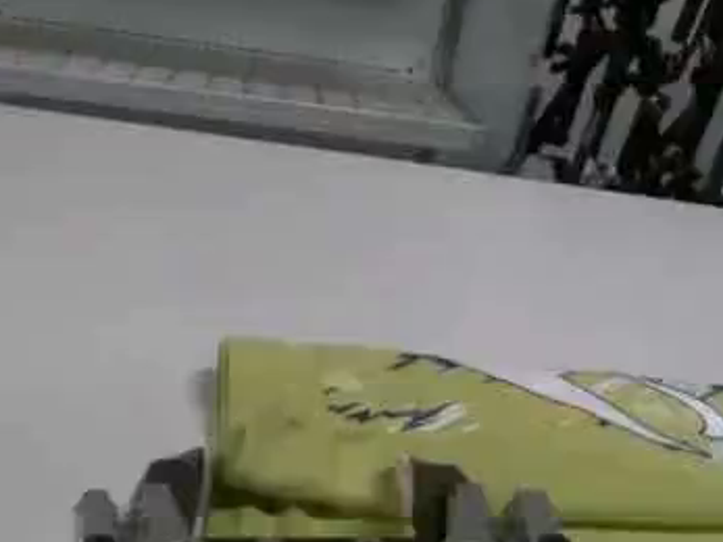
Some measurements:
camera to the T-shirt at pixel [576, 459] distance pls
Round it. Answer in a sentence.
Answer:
Seen from the camera, the T-shirt at pixel [576, 459] lies at a depth of 26 centimeters.
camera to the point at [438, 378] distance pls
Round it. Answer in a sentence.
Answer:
Seen from the camera, the point at [438, 378] lies at a depth of 28 centimeters.
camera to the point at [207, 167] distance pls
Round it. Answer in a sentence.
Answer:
Seen from the camera, the point at [207, 167] lies at a depth of 49 centimeters.
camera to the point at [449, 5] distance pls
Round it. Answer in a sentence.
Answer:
Seen from the camera, the point at [449, 5] lies at a depth of 131 centimeters.
